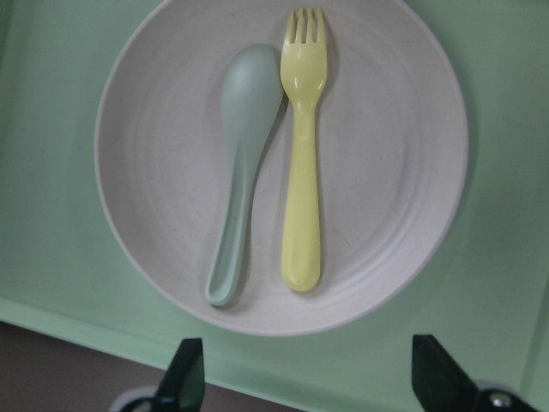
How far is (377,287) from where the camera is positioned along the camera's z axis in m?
0.21

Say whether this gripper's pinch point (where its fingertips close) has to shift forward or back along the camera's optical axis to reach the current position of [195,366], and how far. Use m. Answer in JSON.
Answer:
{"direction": "back", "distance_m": 0.026}

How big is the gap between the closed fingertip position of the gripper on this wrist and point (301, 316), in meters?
0.06

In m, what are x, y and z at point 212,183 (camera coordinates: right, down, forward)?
(-0.038, -0.015, 0.239)

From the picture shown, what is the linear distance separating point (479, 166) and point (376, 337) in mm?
114

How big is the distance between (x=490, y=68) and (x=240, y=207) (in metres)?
0.16

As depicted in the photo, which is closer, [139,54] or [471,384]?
[471,384]

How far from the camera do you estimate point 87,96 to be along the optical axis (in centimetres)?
25.2

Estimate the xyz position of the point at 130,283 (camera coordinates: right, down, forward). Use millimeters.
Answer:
(-90, 48, 248)

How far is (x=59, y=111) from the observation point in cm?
25.4

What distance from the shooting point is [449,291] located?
0.744 ft

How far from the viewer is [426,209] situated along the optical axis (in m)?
0.21

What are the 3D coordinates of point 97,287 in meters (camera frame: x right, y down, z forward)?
(-0.112, 0.050, 0.251)

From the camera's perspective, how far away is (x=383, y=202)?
0.23 meters

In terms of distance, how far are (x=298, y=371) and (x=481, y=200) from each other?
0.14m

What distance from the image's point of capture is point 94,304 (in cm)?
25.1

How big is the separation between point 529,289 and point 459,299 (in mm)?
39

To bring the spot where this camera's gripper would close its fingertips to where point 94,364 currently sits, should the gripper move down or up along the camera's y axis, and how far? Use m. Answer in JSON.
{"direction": "down", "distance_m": 0.041}

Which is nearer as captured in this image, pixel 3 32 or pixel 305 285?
pixel 305 285

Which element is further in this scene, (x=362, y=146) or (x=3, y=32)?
(x=3, y=32)

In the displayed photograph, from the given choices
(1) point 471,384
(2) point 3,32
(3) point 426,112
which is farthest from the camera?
(2) point 3,32

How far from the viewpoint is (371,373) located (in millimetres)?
230

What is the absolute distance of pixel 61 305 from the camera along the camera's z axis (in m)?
0.25

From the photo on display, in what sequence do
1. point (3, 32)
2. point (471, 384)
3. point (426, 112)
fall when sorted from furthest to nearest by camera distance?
point (3, 32)
point (426, 112)
point (471, 384)

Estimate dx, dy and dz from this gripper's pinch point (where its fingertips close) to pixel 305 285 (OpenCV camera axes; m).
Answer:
(0.005, -0.014, 0.063)

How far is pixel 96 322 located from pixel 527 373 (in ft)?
0.84

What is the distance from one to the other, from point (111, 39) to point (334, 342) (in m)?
0.23
